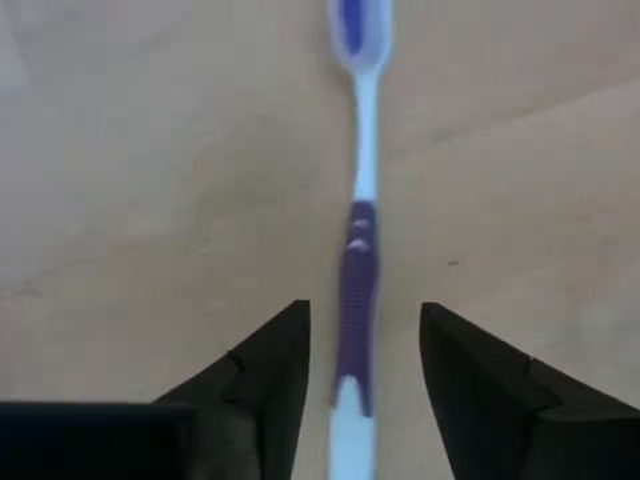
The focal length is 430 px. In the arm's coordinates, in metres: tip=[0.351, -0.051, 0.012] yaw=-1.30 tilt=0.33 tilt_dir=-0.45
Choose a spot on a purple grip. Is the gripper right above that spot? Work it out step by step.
Purple grip: pixel (356, 254)
Going straight down, the gripper lands at: (343, 301)
Offset right in the image ≈ 0.004 m
Offset up in the image ≈ 0.013 m
Image right, in the arm's axes = (cos(yaw), sin(yaw)) = (cos(-1.30), sin(-1.30)) = (0.267, -0.964)
Image up, in the arm's axes = (-sin(yaw), cos(yaw)) = (0.964, 0.267)
Move = offset right × image right + offset up × image up = 0.004 × (0.267, -0.964) + 0.013 × (0.964, 0.267) = (0.014, 0.000) m
New position = tip + move = (0.351, -0.051) + (0.014, 0.000) = (0.365, -0.051) m
Length of the move = √(0.014² + 0.000²) = 0.014 m
Lined up (within 0.02 m)? 0.014 < 0.02, so yes
